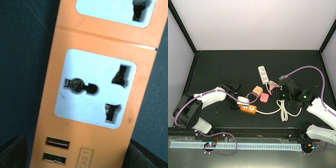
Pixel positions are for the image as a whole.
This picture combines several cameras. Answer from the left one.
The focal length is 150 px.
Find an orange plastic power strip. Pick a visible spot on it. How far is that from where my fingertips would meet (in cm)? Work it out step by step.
Where the fingertips would meet: at (73, 143), depth ≈ 9.6 cm
Orange plastic power strip: at (102, 39), depth ≈ 6.9 cm
Ahead = object depth − fingertip depth = 6.9 − 9.6 = -2.7 cm
Right of the fingertips ≈ 1.3 cm
Down from the fingertips ≈ -5.8 cm
Distance = √(ahead² + right² + down²) = √((-2.7)² + 1.3² + (-5.8)²) = 6.5 cm
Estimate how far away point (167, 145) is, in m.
0.11
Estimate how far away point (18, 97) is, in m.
0.11
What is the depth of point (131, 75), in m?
0.07
